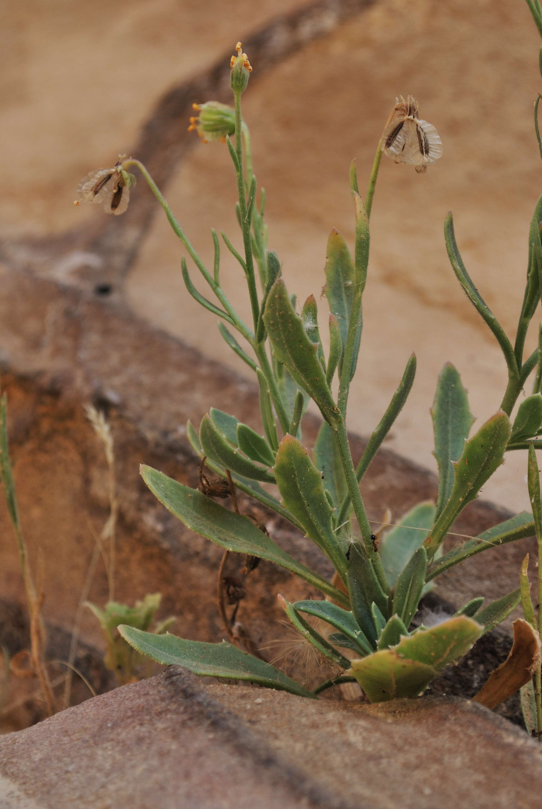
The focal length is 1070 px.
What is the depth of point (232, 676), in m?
0.19
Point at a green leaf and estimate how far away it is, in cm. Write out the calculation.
Location: (227, 527)
Edge pixels: (141, 474), (348, 605)
Span in pixels = √((348 − 141)² + (605 − 474)²) = 245 px
Actual span ≈ 4.7 cm
Depth = focal length × actual span ÷ span in pixels = 1070 × 4.7 ÷ 245 = 20.5 cm
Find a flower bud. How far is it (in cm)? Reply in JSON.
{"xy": [240, 70], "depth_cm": 18.1}
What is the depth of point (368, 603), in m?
0.19
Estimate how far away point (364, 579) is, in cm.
19.0
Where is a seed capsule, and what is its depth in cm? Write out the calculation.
Location: (411, 136)
Edge pixels: (395, 99), (426, 169)
Span in pixels = √((426 − 395)² + (169 − 99)²) = 77 px
Actual span ≈ 1.3 cm
Depth = focal length × actual span ÷ span in pixels = 1070 × 1.3 ÷ 77 = 18.1 cm
